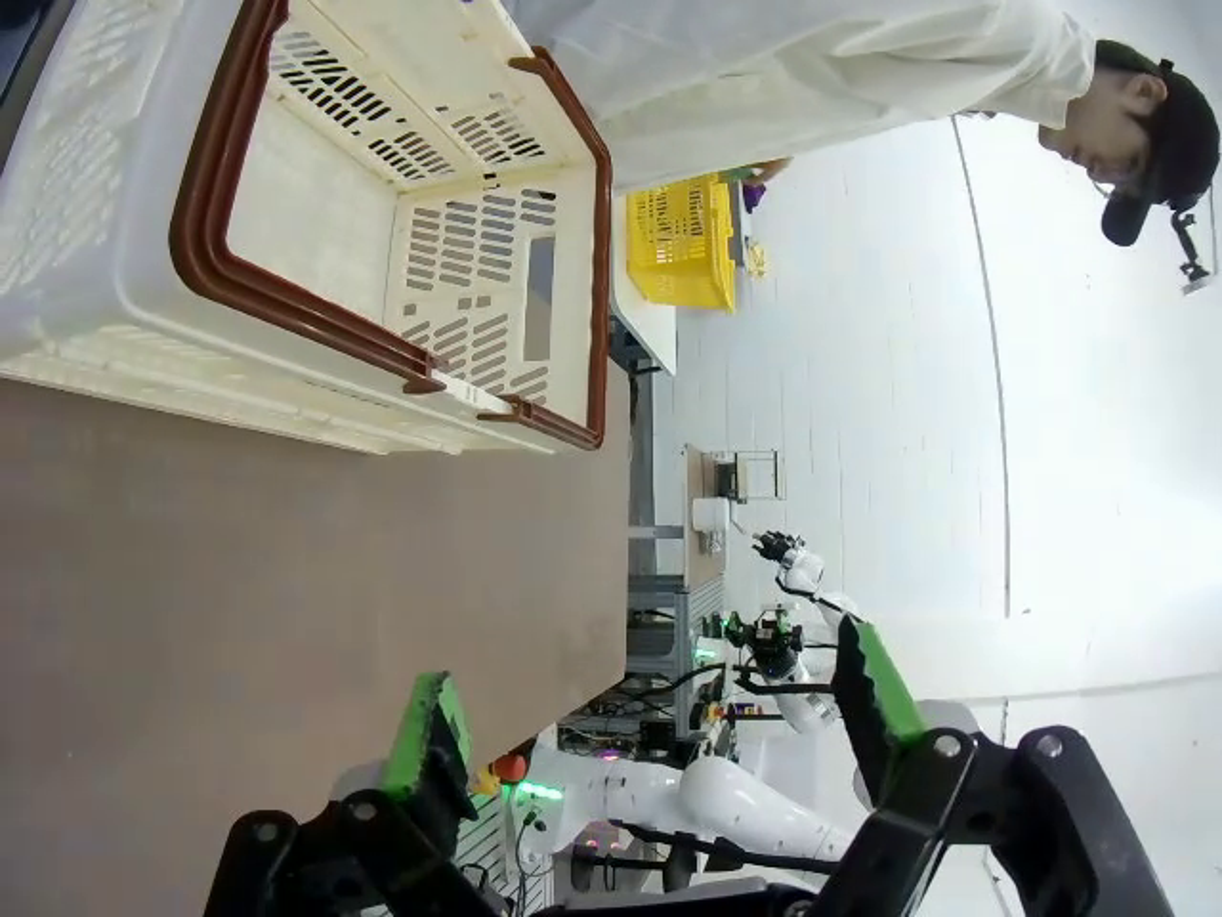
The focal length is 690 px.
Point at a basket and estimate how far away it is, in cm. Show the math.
Position in the image: (680, 224)
Endpoints: (629, 243), (728, 243)
Size in pixels = 728 - 629 = 99 px
Real size ≈ 21.1 cm
Depth = focal length · real size / size in pixels = 690 · 21.1 / 99 = 147.1 cm
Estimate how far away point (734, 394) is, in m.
4.621
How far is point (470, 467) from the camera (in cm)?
72.8
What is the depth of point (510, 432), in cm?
43.1
